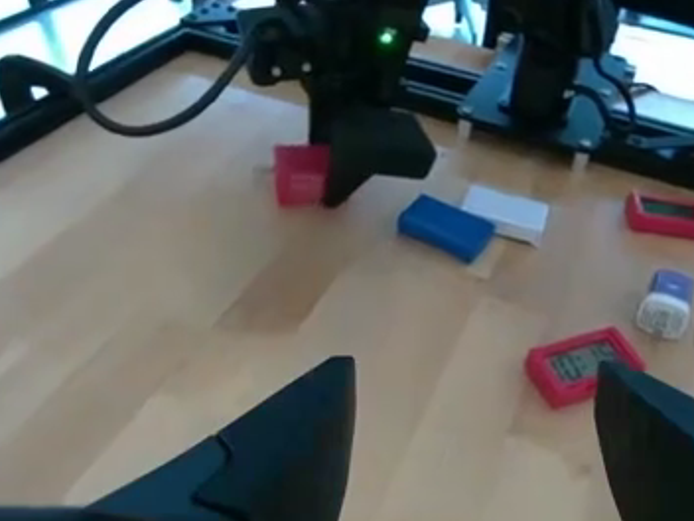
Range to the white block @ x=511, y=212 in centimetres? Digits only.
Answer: 47.3
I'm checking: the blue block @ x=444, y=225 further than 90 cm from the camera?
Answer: No.
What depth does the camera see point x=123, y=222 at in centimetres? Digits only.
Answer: 47.3
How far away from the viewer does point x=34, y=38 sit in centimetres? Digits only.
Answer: 266.3
